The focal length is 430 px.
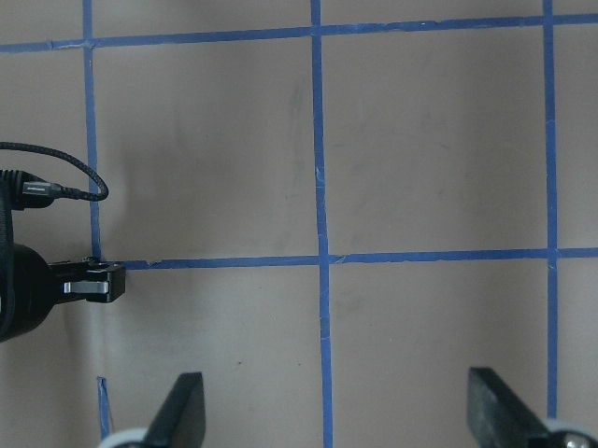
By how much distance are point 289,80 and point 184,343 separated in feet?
0.994

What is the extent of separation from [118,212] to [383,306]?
30.2 cm

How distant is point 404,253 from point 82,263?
31.5 cm

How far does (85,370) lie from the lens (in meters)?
0.474

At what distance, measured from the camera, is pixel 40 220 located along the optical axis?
0.469 meters

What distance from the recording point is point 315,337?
46.4 centimetres

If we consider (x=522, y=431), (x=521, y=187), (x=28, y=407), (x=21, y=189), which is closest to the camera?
(x=522, y=431)

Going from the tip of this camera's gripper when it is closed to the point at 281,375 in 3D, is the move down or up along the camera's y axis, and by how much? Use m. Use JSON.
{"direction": "down", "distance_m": 0.107}

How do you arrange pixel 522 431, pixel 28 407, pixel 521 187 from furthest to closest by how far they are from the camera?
pixel 28 407
pixel 521 187
pixel 522 431

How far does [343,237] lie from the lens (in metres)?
0.458

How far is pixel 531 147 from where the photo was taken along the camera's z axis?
1.464ft

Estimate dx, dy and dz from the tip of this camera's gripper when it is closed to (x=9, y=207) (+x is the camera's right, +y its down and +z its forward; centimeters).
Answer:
(-22.7, -7.0, 15.6)

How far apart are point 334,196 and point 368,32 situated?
17.4 cm

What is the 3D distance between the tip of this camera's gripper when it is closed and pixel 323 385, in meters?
0.329

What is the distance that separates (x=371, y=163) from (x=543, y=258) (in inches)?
8.07

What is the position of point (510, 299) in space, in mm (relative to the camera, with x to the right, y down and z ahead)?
(217, 82, 454)

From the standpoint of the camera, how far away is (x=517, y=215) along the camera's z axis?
45.0cm

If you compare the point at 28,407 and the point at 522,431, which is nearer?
the point at 522,431

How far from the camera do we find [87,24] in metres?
0.459

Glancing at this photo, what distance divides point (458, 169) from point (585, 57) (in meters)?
0.172

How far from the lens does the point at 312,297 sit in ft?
1.517

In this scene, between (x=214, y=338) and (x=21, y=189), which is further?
(x=214, y=338)

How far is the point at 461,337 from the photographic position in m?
0.458

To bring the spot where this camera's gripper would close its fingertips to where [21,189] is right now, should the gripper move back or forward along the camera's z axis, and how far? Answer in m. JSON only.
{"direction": "forward", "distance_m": 0.176}

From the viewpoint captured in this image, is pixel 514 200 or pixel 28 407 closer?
pixel 514 200

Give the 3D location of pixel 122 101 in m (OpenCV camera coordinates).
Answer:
(-0.194, -0.128, 0.460)

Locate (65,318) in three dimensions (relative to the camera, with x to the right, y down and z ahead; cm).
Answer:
(-26.2, 10.7, 47.3)
